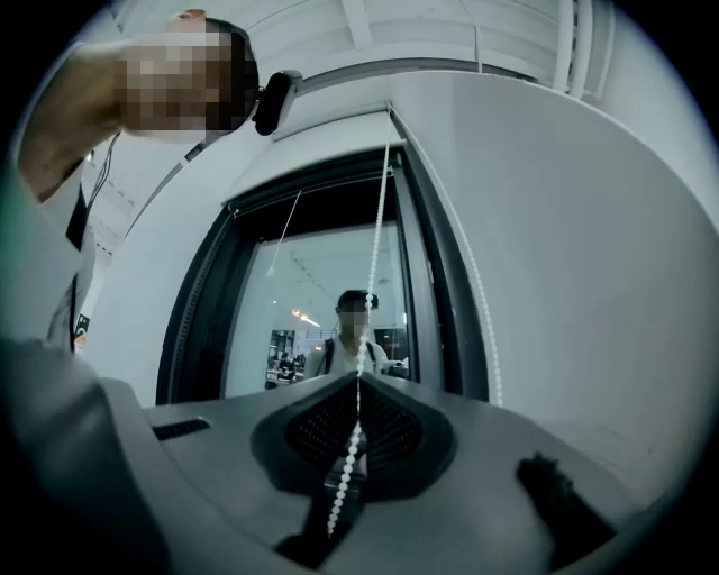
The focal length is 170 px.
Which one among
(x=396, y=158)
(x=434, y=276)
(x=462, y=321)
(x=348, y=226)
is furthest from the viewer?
(x=348, y=226)

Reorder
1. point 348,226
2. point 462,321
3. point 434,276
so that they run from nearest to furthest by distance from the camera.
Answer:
point 462,321
point 434,276
point 348,226

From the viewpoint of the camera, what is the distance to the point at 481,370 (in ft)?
0.564

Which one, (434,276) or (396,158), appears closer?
(434,276)

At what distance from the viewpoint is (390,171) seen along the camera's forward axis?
0.442 meters

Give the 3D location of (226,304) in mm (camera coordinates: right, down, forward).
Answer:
(-496, 62, 532)

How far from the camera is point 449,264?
241mm

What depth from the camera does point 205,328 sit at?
17.23 inches

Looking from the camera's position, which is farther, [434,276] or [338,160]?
[338,160]

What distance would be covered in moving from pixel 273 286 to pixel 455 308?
1.924ft

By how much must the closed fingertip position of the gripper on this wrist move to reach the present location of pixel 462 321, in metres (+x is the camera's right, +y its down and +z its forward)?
(0.142, -0.009, 0.097)

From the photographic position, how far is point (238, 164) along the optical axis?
1.971 feet

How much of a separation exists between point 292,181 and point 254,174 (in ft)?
0.825

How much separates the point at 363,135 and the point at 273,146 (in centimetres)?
61.2

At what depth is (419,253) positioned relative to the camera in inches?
11.92

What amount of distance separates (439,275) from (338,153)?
51.0 cm

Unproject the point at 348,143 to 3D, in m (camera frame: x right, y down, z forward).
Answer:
(-0.041, -0.520, 0.498)

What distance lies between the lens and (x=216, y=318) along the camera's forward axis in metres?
0.485

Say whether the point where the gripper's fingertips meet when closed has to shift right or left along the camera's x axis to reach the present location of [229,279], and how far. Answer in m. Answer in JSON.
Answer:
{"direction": "left", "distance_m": 0.494}

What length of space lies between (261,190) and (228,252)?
0.879ft

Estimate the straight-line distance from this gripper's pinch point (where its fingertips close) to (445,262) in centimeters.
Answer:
21.6

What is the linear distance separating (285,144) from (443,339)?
3.576 ft

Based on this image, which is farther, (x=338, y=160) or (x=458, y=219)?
(x=338, y=160)

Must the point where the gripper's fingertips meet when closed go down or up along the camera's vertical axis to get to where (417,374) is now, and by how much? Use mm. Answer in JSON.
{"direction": "down", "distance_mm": 78}

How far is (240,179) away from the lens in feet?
1.973

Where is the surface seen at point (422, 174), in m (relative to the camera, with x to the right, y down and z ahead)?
(0.151, -0.275, 0.352)

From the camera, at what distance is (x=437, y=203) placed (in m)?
0.300
